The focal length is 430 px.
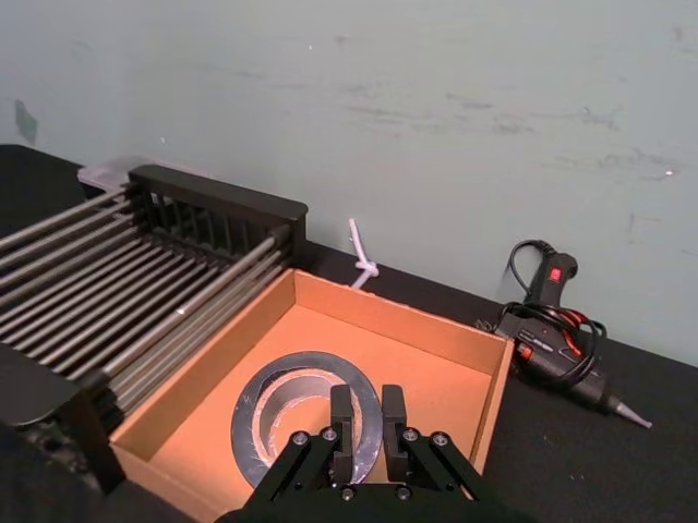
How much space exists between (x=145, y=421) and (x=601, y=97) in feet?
1.265

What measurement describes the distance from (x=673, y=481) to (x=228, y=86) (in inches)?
20.79

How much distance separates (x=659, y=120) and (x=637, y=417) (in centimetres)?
21.4

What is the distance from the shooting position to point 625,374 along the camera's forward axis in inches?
13.81

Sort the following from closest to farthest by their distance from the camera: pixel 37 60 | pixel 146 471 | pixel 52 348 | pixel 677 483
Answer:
pixel 146 471, pixel 677 483, pixel 52 348, pixel 37 60

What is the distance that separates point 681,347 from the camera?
368 mm

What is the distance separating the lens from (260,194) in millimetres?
414

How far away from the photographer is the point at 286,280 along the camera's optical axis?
386 mm

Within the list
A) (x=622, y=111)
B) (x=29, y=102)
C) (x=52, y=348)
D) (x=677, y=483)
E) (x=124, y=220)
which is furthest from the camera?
(x=29, y=102)

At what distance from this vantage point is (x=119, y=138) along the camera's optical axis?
629 mm

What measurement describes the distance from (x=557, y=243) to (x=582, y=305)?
0.066 m

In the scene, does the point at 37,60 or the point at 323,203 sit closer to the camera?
the point at 323,203

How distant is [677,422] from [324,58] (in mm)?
420

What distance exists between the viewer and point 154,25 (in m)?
0.492

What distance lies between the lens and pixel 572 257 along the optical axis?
0.364 m

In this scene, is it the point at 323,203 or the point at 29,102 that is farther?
the point at 29,102

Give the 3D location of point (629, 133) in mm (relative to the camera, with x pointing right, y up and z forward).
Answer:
(205, 99, 314)

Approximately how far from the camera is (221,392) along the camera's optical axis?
1.067 ft

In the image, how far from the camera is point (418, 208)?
43.2 centimetres

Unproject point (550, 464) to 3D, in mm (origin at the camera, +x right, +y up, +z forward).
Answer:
(132, -131, 283)

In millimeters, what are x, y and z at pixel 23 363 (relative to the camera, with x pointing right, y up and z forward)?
(-179, -52, 232)

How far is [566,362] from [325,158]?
0.987ft

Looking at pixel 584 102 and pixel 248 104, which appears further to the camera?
pixel 248 104
